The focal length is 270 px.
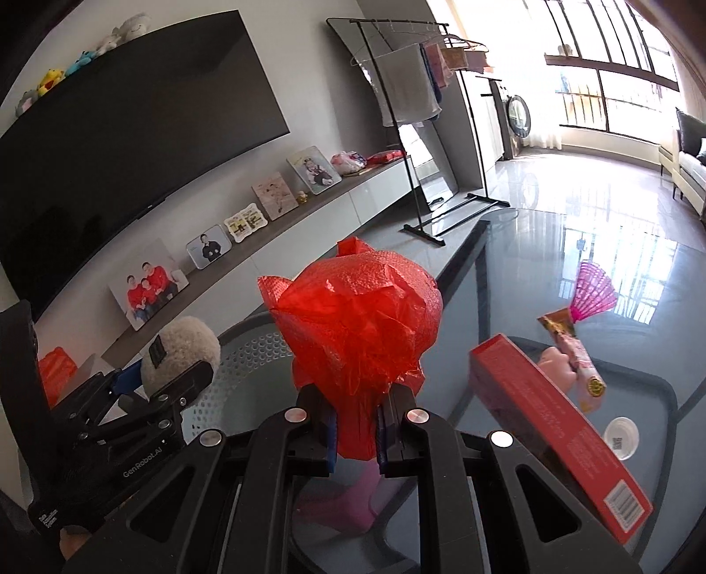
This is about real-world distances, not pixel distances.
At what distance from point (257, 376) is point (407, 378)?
415 millimetres

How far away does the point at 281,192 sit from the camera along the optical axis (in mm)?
1114

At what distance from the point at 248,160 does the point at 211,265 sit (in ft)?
1.721

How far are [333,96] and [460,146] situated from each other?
889 millimetres

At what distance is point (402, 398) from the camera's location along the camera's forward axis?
0.284 feet

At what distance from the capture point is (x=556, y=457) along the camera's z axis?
11.5cm

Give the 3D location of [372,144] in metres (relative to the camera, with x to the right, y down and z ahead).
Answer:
(0.114, -1.001, 1.517)

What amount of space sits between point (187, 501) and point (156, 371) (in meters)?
0.156

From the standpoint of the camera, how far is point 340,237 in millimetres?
1185

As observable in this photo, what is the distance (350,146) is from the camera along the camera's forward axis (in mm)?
1429

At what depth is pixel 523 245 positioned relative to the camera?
0.371 metres

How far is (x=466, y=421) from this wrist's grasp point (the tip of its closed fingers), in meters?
0.148

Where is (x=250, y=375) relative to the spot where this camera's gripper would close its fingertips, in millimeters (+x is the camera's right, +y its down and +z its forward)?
(-185, 93, 315)

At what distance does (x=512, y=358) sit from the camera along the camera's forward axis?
0.600ft

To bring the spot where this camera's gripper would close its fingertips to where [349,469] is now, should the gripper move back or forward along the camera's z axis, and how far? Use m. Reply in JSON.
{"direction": "forward", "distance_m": 0.090}

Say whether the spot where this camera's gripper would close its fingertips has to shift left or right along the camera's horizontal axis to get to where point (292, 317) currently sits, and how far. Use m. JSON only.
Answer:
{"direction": "left", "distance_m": 0.021}

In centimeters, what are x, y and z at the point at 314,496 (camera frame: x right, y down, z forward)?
(-3.7, 18.1, 20.4)

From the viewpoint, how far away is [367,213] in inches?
49.69

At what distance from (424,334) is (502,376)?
0.124 m

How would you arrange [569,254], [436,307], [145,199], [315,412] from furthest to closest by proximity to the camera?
[145,199] → [569,254] → [436,307] → [315,412]

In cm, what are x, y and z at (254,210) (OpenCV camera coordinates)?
(-43.0, -39.4, 107.0)

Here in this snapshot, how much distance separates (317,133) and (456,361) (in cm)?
143.4

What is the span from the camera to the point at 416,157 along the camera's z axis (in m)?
1.496

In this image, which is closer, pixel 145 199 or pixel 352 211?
pixel 145 199

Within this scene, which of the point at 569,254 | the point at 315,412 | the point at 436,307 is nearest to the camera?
the point at 315,412

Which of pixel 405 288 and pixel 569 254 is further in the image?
pixel 569 254

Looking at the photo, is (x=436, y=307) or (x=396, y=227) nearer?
(x=436, y=307)
